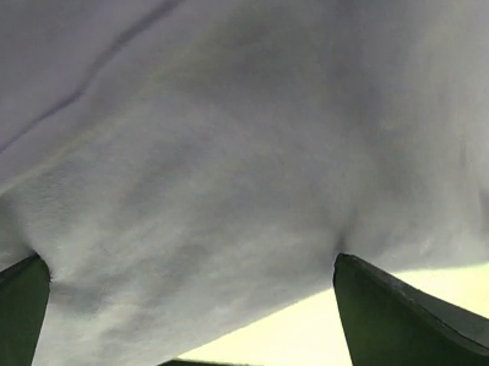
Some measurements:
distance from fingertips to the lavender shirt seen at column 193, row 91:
5.9 cm
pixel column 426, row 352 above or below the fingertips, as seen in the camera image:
below
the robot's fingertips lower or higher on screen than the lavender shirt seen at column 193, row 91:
lower
